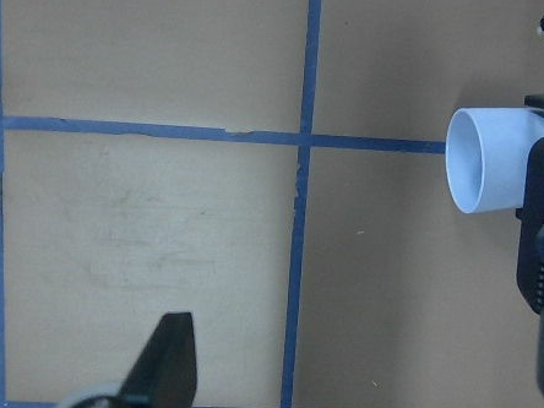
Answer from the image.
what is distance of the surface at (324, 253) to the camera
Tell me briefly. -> Looks like 18.6 in.
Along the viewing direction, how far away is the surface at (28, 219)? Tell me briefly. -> Looks like 18.7 in.
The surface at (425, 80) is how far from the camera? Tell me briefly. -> Roughly 17.4 in from the viewpoint.
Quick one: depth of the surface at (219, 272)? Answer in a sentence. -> Its depth is about 18.9 in.
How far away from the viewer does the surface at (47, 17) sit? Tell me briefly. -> About 17.4 in from the camera.
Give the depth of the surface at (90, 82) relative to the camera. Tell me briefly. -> Approximately 17.8 in.
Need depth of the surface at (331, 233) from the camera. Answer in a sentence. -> It's roughly 18.5 in from the lens.
